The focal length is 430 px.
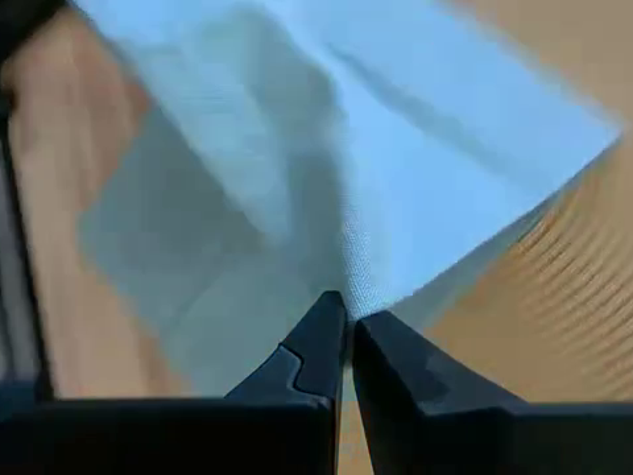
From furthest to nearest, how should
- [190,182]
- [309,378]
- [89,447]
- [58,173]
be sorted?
[58,173], [190,182], [309,378], [89,447]

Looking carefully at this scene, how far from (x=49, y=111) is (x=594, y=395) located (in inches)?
16.98

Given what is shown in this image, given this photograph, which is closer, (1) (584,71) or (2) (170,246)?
(1) (584,71)

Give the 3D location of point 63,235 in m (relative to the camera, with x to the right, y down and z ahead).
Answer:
(-0.208, -0.002, 0.345)

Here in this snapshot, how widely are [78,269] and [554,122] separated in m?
0.338

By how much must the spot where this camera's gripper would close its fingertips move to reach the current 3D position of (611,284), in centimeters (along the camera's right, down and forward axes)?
(12.1, 0.1, 7.9)

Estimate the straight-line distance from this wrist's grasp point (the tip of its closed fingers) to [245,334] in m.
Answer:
0.167

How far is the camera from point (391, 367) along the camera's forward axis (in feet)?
0.224

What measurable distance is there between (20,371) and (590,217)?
0.434m

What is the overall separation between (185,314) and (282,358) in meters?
0.234

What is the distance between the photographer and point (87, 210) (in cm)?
33.2

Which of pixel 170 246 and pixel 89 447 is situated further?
pixel 170 246

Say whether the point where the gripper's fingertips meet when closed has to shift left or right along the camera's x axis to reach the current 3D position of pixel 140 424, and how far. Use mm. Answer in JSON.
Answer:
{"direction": "left", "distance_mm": 22}

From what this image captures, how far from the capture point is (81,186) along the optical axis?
0.337m

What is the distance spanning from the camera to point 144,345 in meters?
0.301

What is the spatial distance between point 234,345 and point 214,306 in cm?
2.8

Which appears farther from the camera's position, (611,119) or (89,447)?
(611,119)

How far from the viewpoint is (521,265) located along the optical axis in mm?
202

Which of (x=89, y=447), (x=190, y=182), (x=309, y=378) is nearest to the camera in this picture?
(x=89, y=447)

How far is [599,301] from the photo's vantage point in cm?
18.9

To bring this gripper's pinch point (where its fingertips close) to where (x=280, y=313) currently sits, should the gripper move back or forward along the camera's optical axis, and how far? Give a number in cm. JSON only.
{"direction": "forward", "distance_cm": 14.3}

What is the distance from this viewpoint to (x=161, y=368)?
0.962ft

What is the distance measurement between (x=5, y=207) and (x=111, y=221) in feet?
0.479

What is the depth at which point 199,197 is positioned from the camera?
0.921 feet

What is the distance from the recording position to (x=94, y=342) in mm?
323

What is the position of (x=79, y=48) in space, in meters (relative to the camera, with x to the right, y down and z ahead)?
(-0.197, -0.158, 0.348)

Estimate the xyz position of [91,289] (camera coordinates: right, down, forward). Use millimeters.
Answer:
(-175, 41, 327)
